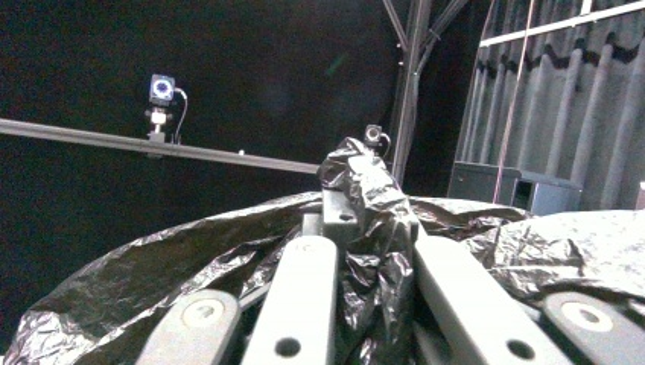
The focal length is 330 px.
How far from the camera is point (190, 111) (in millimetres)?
1250

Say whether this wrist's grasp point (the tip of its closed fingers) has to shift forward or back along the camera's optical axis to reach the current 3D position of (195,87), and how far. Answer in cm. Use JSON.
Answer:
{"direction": "forward", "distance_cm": 113.3}

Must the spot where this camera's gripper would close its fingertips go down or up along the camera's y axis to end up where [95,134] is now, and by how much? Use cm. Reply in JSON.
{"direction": "up", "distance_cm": 16.8}

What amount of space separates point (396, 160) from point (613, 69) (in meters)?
1.229

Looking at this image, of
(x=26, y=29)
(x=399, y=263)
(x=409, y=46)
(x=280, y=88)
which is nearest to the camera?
(x=399, y=263)

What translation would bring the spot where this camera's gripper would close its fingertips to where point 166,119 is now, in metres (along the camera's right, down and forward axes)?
(-0.574, -0.235, 1.088)

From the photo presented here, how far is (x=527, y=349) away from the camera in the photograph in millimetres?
50

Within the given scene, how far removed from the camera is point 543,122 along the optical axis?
1918mm

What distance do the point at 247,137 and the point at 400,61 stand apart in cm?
84.0

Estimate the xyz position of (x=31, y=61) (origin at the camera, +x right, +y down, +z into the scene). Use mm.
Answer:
(-919, -381, 1039)

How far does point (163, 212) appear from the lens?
125.4cm

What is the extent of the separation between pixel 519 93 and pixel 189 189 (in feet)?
6.643

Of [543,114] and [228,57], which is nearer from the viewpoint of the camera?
[228,57]

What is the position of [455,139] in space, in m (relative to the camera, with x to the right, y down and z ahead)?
(0.568, -0.183, 1.403)

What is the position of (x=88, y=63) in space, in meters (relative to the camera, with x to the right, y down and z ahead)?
(-0.780, -0.399, 1.099)

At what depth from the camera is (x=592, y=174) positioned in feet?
5.554

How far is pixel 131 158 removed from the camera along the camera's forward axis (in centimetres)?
117.7

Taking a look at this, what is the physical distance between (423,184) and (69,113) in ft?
4.603

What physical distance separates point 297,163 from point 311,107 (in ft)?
0.860

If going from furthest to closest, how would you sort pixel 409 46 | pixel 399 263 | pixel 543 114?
pixel 543 114 → pixel 409 46 → pixel 399 263

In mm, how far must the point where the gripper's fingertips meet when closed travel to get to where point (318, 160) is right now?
1422

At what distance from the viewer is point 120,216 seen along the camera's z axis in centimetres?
119.6

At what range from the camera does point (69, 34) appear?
1067 millimetres

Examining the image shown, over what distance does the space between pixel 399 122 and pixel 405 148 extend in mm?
128

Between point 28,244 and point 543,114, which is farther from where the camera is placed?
point 543,114

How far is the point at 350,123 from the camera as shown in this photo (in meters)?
1.566

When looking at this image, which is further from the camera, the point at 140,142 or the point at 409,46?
the point at 409,46
